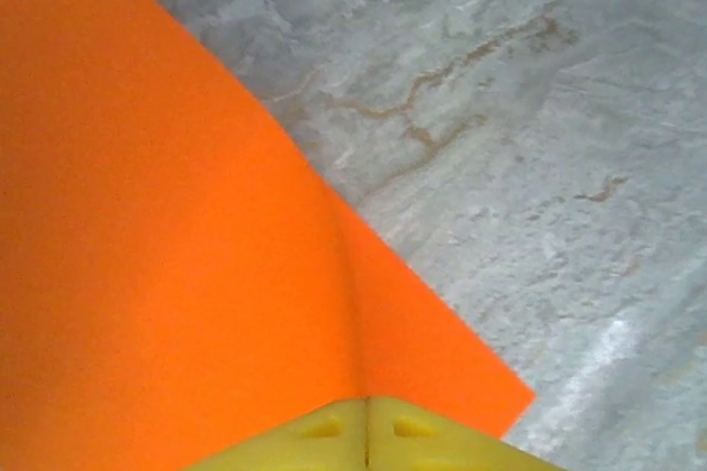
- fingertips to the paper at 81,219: 6.8 cm to the left, 0.5 cm up and 6.2 cm forward
